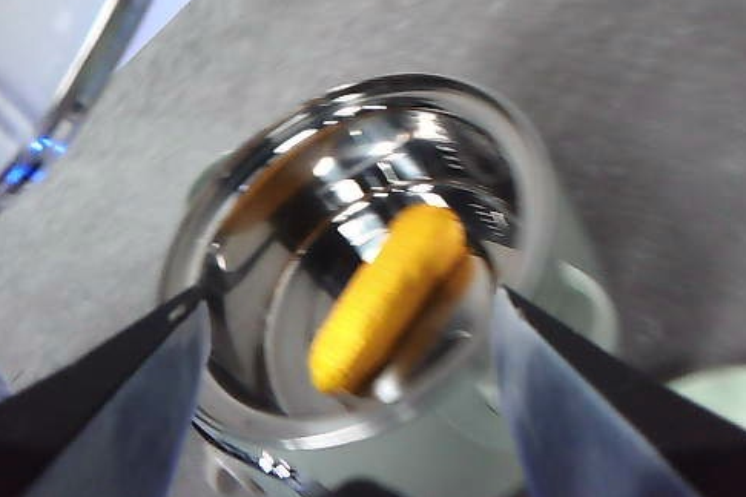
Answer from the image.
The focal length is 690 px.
> If the corn at (389, 299) were pulled directly toward the lifted lid at (46, 3), would it move to the right or left in the image?
left
> Which way should I push the lifted lid at (46, 3) to get it closer to the corn at (389, 299): right or left, from the camera's view?
right
> To line up the gripper with the steamer at (461, 479), which way, right or left, should the gripper be moved in the camera's view?
right
> Is `depth(the lifted lid at (46, 3)) - depth(the corn at (389, 299))` positive or negative?
negative
> If this image is rotated 90 degrees clockwise, would the steamer at (461, 479) end up below or above the gripper?
below
> If this photo were converted to a disparity image with closer points shown lighter, which would be darker, the lifted lid at (46, 3) or the corn at (389, 299)?
the corn
